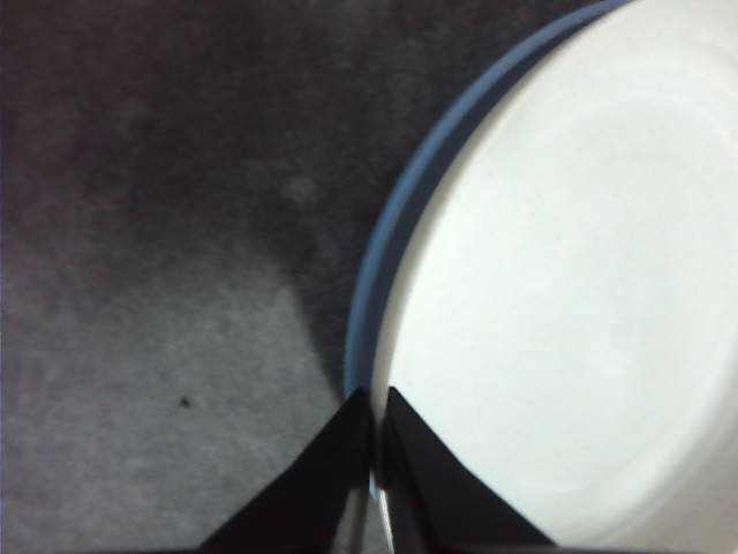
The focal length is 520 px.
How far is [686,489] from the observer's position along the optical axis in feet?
0.715

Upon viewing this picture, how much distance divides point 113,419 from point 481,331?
105mm

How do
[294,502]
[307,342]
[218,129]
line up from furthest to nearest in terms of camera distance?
[307,342]
[218,129]
[294,502]

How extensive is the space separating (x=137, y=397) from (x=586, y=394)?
143 mm

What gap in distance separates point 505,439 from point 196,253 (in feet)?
0.353

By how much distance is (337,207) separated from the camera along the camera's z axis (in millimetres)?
152

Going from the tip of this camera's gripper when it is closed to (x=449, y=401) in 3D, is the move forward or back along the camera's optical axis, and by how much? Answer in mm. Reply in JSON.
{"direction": "forward", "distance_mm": 25}

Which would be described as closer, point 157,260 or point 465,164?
point 465,164

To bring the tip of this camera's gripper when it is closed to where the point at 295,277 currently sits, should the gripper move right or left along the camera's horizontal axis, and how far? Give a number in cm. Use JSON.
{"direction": "left", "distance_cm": 2.5}

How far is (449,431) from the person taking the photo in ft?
0.490

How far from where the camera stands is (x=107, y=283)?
132 millimetres

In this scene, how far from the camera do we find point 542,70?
0.125 m

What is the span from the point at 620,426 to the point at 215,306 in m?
0.153

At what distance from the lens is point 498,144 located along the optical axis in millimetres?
136

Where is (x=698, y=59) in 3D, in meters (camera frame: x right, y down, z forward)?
(0.093, -0.064, 0.153)

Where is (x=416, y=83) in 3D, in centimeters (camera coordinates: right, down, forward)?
(1.1, -5.6, 15.1)

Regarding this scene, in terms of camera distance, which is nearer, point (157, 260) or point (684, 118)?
point (157, 260)

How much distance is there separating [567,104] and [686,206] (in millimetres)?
72

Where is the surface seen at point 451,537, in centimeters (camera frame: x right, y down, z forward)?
(1.0, 3.4, 6.8)

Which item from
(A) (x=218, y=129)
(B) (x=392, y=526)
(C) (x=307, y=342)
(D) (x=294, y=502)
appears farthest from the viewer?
(C) (x=307, y=342)

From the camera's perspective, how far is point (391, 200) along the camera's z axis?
158 mm

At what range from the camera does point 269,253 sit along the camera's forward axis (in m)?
0.148

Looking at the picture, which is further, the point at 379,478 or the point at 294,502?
the point at 379,478

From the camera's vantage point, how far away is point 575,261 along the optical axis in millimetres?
164

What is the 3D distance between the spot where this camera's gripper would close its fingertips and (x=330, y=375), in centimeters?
4.9

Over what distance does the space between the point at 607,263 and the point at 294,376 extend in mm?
107

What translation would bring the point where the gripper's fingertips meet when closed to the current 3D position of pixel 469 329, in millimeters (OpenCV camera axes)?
(25, -15, 25)
